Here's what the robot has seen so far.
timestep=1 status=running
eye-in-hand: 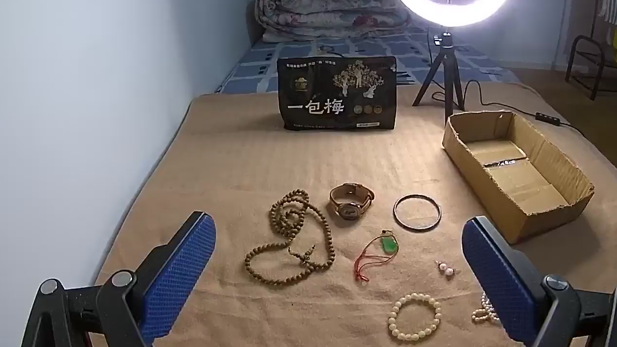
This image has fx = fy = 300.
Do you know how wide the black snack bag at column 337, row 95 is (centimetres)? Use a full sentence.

The black snack bag at column 337, row 95 is approximately 14.7 cm in width.

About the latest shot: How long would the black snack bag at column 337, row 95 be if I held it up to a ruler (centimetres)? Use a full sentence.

Tip to tip, the black snack bag at column 337, row 95 measures about 23.7 cm.

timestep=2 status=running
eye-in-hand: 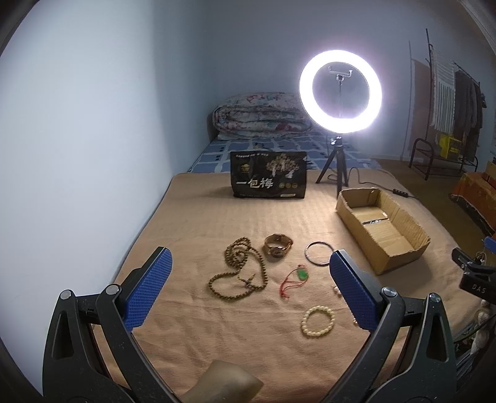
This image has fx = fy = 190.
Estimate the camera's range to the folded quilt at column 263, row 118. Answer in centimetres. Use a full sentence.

Looking through the camera, the folded quilt at column 263, row 118 is about 125.0 cm away.

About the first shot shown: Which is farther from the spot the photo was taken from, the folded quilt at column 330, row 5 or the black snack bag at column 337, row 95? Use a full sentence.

Of the pair the folded quilt at column 330, row 5 and the black snack bag at column 337, row 95, the one farther out is the folded quilt.

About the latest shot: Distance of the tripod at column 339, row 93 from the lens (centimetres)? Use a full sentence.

Looking through the camera, the tripod at column 339, row 93 is about 46.7 cm away.

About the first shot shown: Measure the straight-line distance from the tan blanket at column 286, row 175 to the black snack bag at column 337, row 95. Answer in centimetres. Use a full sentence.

A string stretched from the tan blanket at column 286, row 175 to the black snack bag at column 337, row 95 would measure 19.6 cm.

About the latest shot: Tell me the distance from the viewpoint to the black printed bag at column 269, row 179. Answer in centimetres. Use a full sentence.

The range from the camera to the black printed bag at column 269, row 179 is 58.8 cm.

